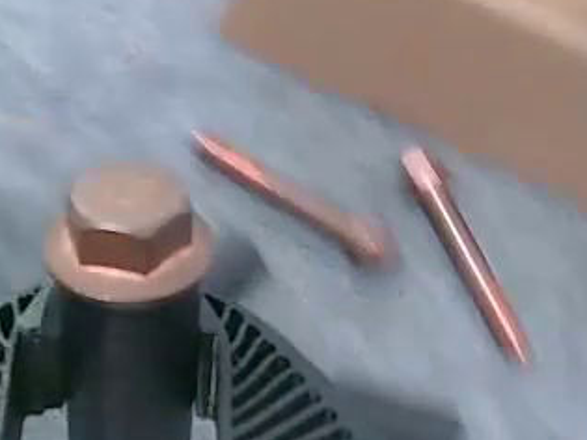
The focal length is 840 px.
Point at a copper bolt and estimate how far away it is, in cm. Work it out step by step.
Position in the image: (427, 179)
Opposite edges: (412, 148), (518, 362)
Size in pixels = √((518 - 412)² + (362 - 148)²) = 239 px
Actual size ≈ 7.8 cm
Distance from the camera = focal length × actual size / size in pixels = 840 × 7.8 / 239 = 27.4 cm
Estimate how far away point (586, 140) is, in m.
0.29
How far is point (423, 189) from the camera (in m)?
0.29
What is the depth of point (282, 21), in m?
0.30
